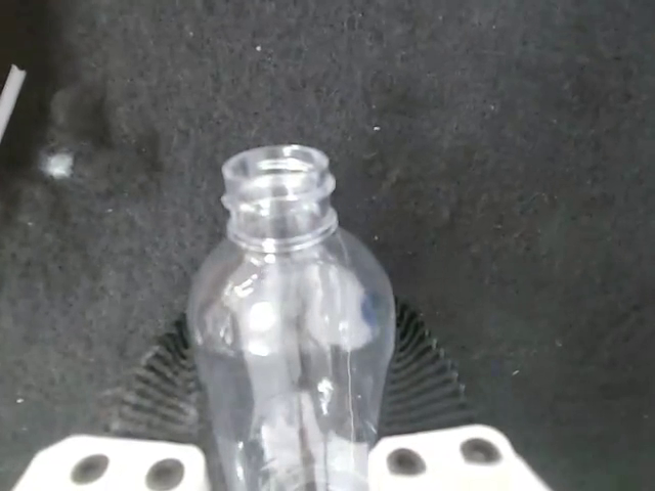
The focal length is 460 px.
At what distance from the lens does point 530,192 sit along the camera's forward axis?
0.133 metres

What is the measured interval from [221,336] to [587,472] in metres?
0.133

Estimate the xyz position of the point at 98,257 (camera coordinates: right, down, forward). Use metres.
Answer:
(-0.064, 0.005, 0.135)

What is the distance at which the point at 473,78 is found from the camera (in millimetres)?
127

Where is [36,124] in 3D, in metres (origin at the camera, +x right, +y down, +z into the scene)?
(-0.078, -0.032, 0.128)

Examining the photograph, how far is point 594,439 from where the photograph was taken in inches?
5.91

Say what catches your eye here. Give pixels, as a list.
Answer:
- held bottle [291, 338]

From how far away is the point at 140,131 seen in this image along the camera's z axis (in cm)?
12.8

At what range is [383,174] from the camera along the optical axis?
0.431ft

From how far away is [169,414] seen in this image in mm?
88

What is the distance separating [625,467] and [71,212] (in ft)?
0.631

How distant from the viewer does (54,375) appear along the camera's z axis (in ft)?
0.464

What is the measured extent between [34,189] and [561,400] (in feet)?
0.558

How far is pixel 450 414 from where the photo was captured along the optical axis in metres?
0.087

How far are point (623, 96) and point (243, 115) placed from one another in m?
0.105
